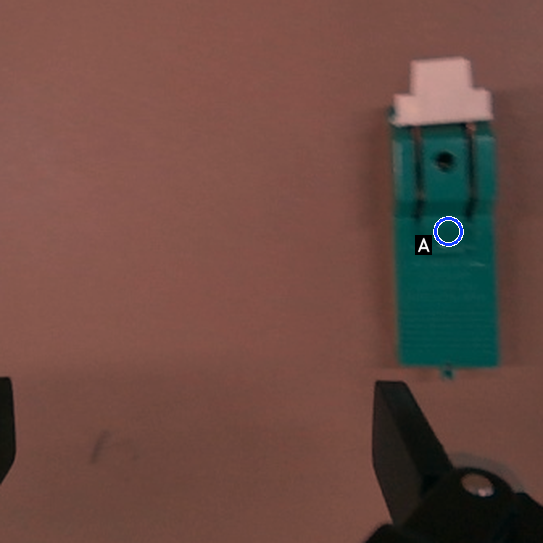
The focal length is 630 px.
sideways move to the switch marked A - 4.2 inches to the right
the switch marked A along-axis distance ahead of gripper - 4.6 inches
